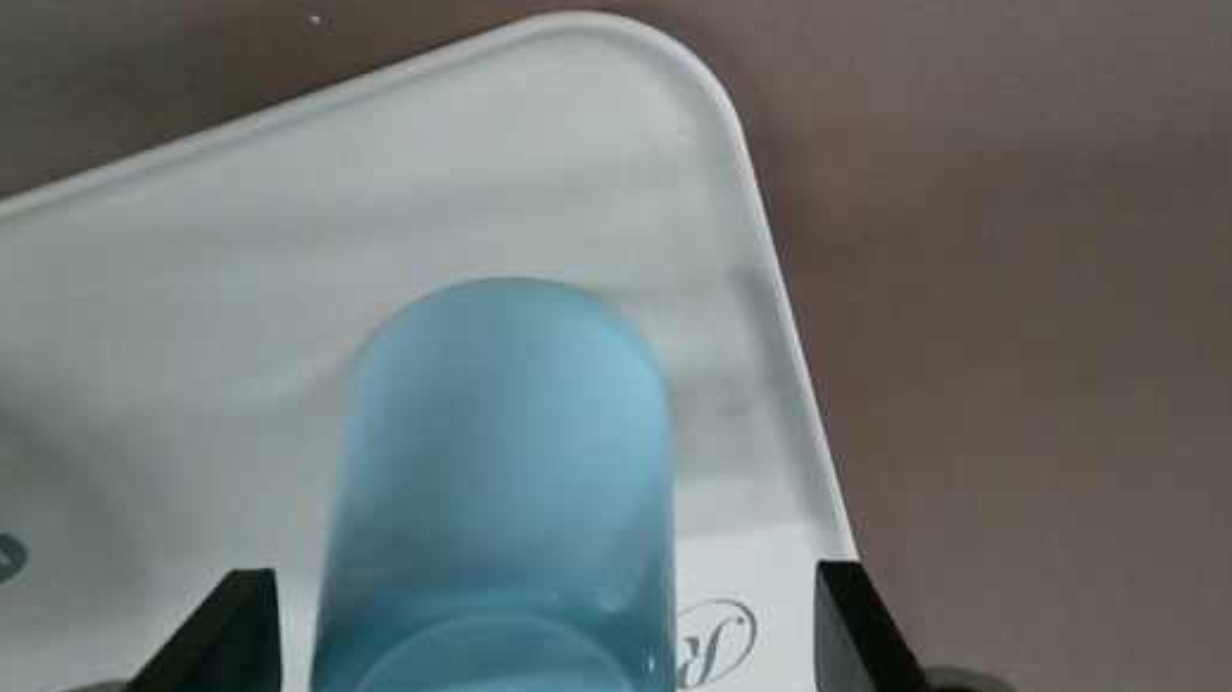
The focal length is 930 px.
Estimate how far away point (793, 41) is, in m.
0.191
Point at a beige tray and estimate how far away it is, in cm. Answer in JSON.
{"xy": [198, 274], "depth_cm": 19.5}
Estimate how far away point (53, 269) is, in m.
0.191
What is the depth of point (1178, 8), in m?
0.196
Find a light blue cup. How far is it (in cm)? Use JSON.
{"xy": [495, 524], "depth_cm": 13.6}
